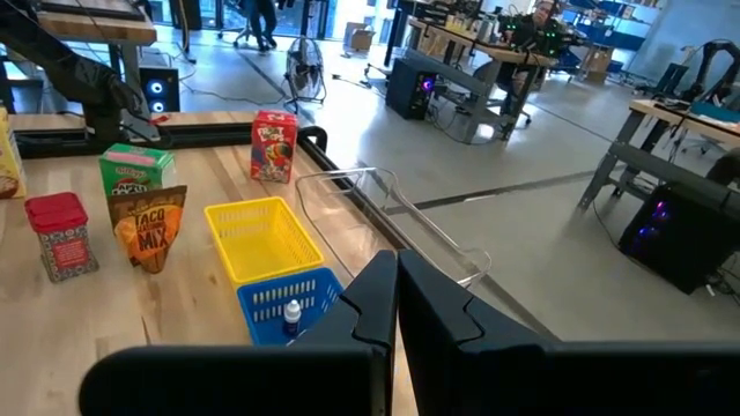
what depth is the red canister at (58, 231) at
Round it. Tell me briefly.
Roughly 40 cm.
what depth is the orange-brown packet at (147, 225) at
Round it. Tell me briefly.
Roughly 45 cm.
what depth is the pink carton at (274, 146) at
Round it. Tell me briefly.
Roughly 66 cm.
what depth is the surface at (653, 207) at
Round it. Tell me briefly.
Roughly 223 cm.
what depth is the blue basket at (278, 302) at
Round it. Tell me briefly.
Roughly 44 cm.
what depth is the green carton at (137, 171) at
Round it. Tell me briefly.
Roughly 46 cm.
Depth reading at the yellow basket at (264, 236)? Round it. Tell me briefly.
Somewhere near 56 cm.
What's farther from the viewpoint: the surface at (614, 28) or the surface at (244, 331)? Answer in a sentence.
The surface at (614, 28) is farther.
